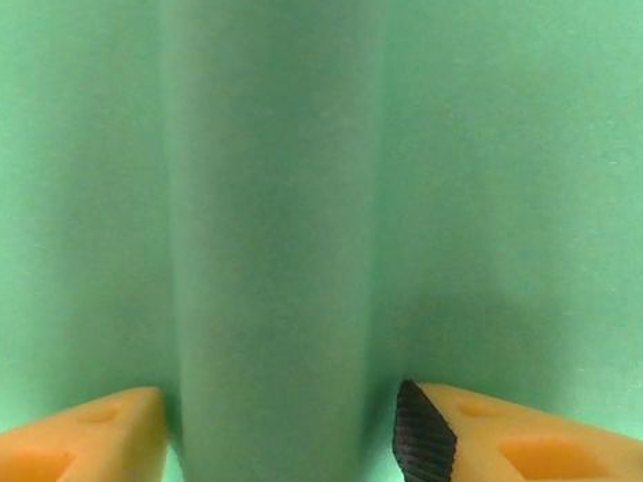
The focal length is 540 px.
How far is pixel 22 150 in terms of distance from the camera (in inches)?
3.07

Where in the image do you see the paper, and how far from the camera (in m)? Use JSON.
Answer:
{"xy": [524, 83], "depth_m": 0.076}

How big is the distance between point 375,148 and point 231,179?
2.1 centimetres

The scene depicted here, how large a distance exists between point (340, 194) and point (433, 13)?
2.9 cm

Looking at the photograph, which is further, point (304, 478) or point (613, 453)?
point (304, 478)

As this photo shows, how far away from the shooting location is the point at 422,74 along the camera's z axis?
7.7 centimetres

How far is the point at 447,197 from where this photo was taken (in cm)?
7.9

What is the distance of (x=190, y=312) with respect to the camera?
0.083 meters

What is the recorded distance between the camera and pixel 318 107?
0.245 ft

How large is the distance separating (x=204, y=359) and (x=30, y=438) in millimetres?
26

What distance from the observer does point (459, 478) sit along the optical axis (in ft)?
0.240

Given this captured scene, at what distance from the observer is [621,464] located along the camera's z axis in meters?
0.068

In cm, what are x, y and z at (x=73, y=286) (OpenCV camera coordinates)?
(-4.0, 0.7, 8.5)

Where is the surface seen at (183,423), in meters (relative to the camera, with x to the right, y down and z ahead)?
(-0.024, 0.031, 0.091)

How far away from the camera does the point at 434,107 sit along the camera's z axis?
76mm

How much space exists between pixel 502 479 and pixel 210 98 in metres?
0.060
